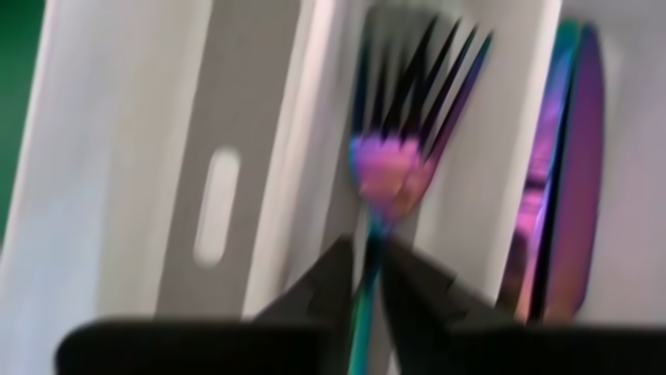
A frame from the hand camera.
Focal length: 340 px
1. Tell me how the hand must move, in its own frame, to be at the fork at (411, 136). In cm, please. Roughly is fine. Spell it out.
right one centimetre, up three centimetres and forward one centimetre
